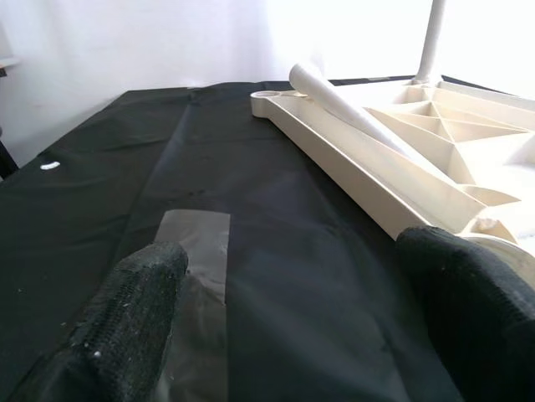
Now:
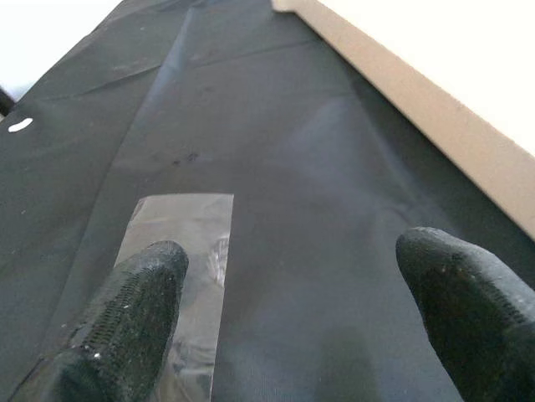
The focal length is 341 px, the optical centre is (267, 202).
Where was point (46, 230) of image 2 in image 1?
[91, 227]
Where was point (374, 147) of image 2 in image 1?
[316, 197]
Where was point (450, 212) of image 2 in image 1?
[356, 229]
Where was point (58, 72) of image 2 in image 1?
[80, 133]
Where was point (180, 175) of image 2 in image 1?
[192, 202]
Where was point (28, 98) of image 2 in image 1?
[53, 149]
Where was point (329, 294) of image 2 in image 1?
[289, 260]
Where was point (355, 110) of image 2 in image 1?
[306, 179]
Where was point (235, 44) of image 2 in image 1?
[224, 133]
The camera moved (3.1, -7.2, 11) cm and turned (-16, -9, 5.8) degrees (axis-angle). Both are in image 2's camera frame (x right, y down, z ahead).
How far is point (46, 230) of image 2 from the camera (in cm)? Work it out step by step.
Same point in image 1: (91, 227)
Lens distortion: small
Without the rotation = (91, 227) rotated by (16, 9, -5.8) degrees = (151, 147)
Disparity in x = 151 - 46 = 105 px
Pixels from centre = 151 - 267 = -116 px
Depth = (focal length * move right - pixels from centre * move ahead) / disparity = (341 * 3.1 - (-116) * 11) / 105 = (1057.1 - (-1276)) / 105 = 2333.1 / 105 = 22.2 cm
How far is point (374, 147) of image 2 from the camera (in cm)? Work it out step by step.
Same point in image 1: (316, 197)
Lens distortion: small
Without the rotation = (316, 197) rotated by (16, 9, -5.8) degrees = (371, 88)
Disparity in y = 88 - 147 = -59 px
Pixels from centre = 88 - 202 = -114 px
Depth = (focal length * move down - pixels from centre * move ahead) / disparity = (341 * (-7.2) - (-114) * 11) / (-59) = (-2455.2 - (-1254)) / (-59) = -1201.2 / (-59) = 20.4 cm
